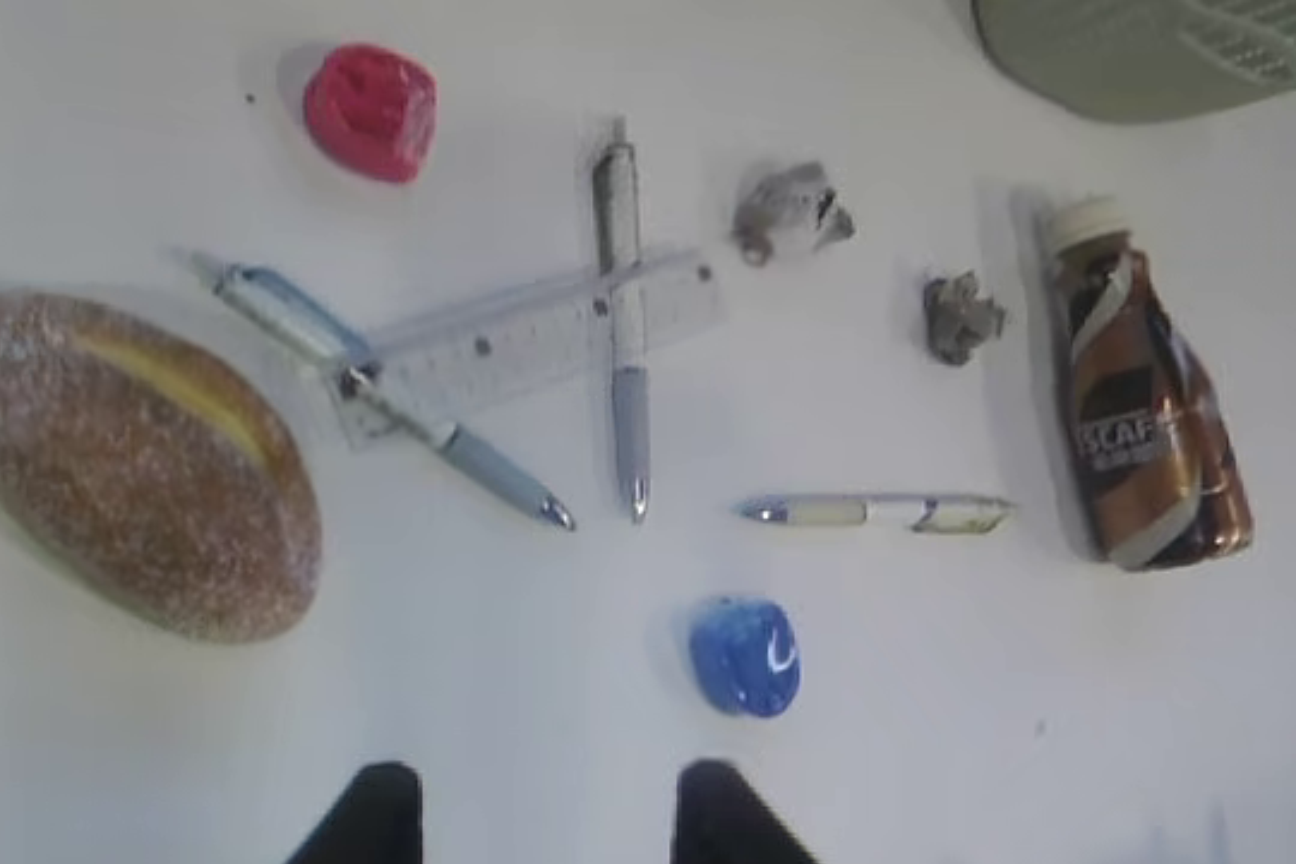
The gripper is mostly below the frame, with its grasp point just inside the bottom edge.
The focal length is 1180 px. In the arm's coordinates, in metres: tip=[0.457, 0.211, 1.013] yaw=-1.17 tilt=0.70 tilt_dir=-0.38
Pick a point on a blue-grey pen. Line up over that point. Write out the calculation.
Blue-grey pen: at (258, 294)
Spot straight below the gripper: (99, 731)
Offset right in the picture ≈ 0.038 m
Offset up in the picture ≈ 0.127 m
Picture right, in the arm's axes = (cos(yaw), sin(yaw)) = (cos(-1.17), sin(-1.17)) = (0.390, -0.921)
Picture up, in the arm's axes = (-sin(yaw), cos(yaw)) = (0.921, 0.390)
Move = offset right × picture right + offset up × picture up = 0.038 × (0.390, -0.921) + 0.127 × (0.921, 0.390) = (0.132, 0.015) m
New position = tip + move = (0.457, 0.211) + (0.132, 0.015) = (0.589, 0.226) m
Distance to move = √(0.132² + 0.015²) = 0.133 m
Lined up already (within 0.02 m)? 0.133 ≥ 0.02, so no
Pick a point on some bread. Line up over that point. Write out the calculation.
Bread: at (109, 433)
Spot straight below the gripper: (99, 731)
Offset right in the picture ≈ -0.013 m
Offset up in the picture ≈ 0.071 m
Picture right, in the arm's axes = (cos(yaw), sin(yaw)) = (cos(-1.17), sin(-1.17)) = (0.390, -0.921)
Picture up, in the arm's axes = (-sin(yaw), cos(yaw)) = (0.921, 0.390)
Move = offset right × picture right + offset up × picture up = -0.013 × (0.390, -0.921) + 0.071 × (0.921, 0.390) = (0.060, 0.040) m
New position = tip + move = (0.457, 0.211) + (0.060, 0.040) = (0.517, 0.251) m
Distance to move = √(0.060² + 0.040²) = 0.072 m
Lined up already (within 0.02 m)? 0.072 ≥ 0.02, so no
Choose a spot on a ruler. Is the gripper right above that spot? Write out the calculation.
Ruler: at (493, 349)
Spot straight below the gripper: (99, 731)
Offset right in the picture ≈ 0.114 m
Offset up in the picture ≈ 0.121 m
Picture right, in the arm's axes = (cos(yaw), sin(yaw)) = (cos(-1.17), sin(-1.17)) = (0.390, -0.921)
Picture up, in the arm's axes = (-sin(yaw), cos(yaw)) = (0.921, 0.390)
Move = offset right × picture right + offset up × picture up = 0.114 × (0.390, -0.921) + 0.121 × (0.921, 0.390) = (0.156, -0.058) m
New position = tip + move = (0.457, 0.211) + (0.156, -0.058) = (0.613, 0.153) m
Distance to move = √(0.156² + (-0.058)²) = 0.166 m
Lined up (within 0.02 m)? 0.166 ≥ 0.02, so no
